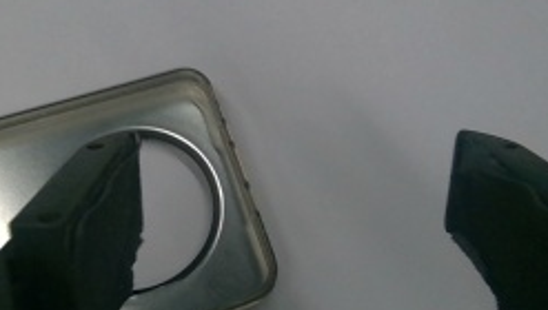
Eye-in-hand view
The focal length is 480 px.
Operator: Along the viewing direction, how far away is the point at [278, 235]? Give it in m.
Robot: About 0.158 m.
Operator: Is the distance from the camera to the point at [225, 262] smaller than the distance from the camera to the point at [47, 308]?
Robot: nope
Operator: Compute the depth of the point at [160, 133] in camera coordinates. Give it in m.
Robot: I'd estimate 0.163 m.
